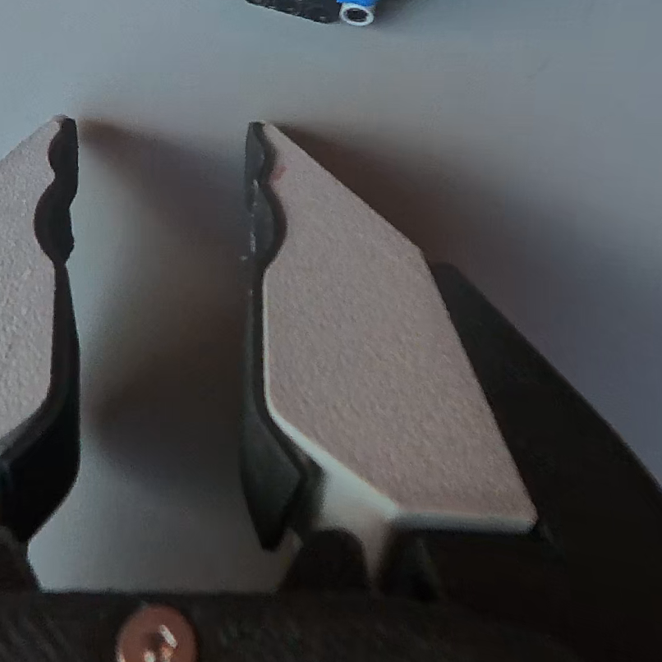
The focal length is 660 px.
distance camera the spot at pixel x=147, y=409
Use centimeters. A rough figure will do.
14 cm
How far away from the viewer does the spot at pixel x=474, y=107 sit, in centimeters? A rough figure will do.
16 cm
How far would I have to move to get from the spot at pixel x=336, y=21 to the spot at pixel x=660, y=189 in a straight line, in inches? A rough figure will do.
3 in
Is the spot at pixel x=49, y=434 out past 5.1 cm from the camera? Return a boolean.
True
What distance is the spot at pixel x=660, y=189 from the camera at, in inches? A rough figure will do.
7 in
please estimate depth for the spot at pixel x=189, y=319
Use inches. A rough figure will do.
6 in
